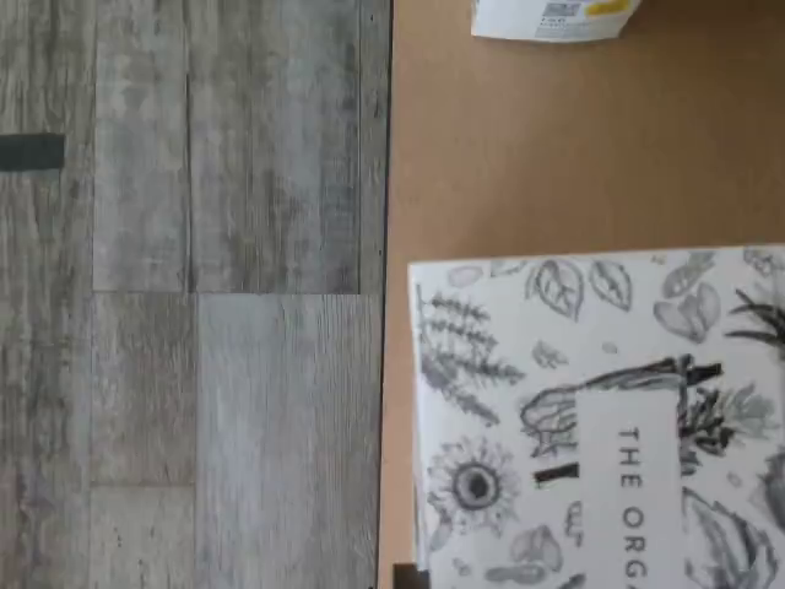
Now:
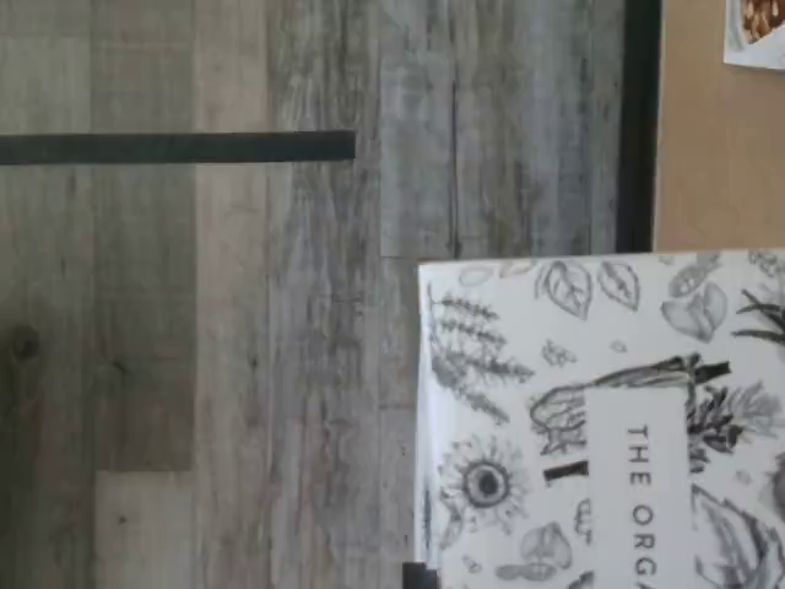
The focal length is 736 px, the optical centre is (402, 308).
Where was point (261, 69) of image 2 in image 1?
out of view
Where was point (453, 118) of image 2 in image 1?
[186, 117]
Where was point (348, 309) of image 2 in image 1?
[53, 358]
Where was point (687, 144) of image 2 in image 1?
[423, 139]
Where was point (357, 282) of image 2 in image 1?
[64, 324]
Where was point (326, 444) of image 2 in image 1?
[23, 532]
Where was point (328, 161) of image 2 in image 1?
[30, 171]
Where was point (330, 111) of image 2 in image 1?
[35, 110]
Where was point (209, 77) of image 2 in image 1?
out of view
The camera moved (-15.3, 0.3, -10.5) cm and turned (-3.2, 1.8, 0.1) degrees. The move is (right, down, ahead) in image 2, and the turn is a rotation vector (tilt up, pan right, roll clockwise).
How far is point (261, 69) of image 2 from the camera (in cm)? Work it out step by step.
Same point in image 1: out of view, so can't triangulate
Depth ≈ 47.1 cm
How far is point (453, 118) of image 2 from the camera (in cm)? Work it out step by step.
Same point in image 1: (186, 117)
Lens distortion: small
With the camera's turn undone = (186, 117) rotated by (3.2, -1.8, -0.1) degrees = (156, 71)
Parallax in x = 156 − 453 = -297 px
Pixels from centre = 156 − 402 = -246 px
Depth = (focal length × move right − pixels from centre × move ahead) / parallax = (736 × (-15.3) − (-246) × (-10.5)) / (-297) = (-11260.8 − 2583) / (-297) = -13843.8 / (-297) = 46.6 cm
